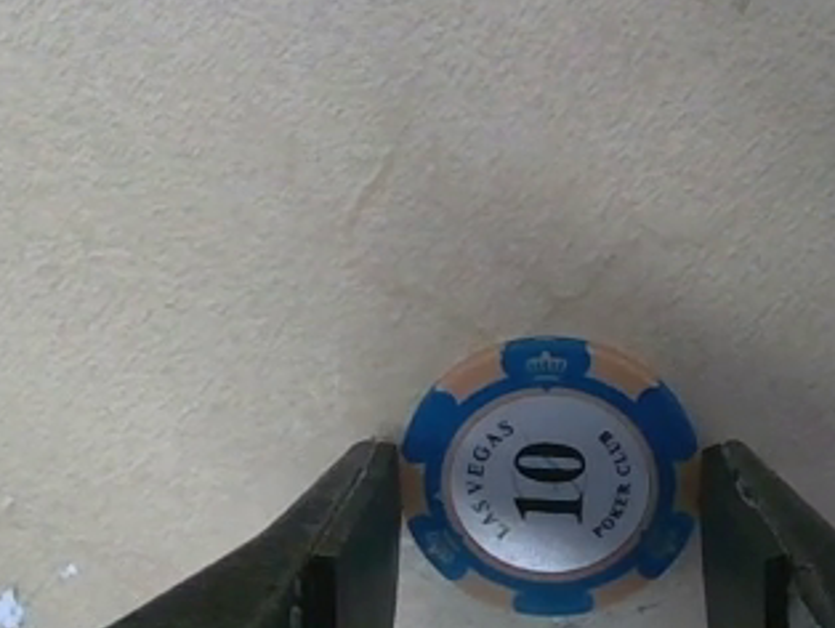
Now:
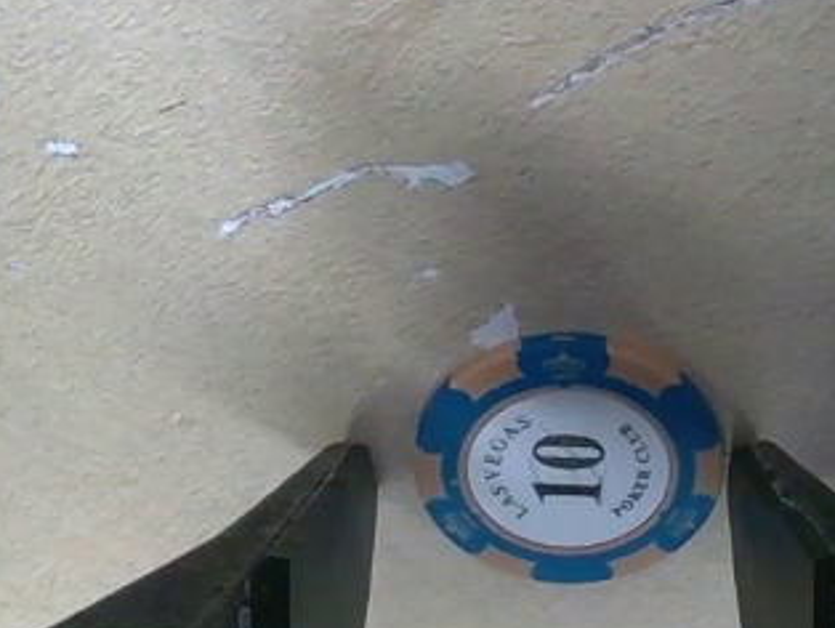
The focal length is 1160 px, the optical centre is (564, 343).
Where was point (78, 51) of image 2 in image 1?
out of view
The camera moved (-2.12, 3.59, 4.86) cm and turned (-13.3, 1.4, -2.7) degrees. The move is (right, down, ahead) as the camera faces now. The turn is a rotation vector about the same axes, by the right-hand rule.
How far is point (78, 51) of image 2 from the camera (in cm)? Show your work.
In image 1: out of view, so can't triangulate
Depth by eye: about 12.1 cm
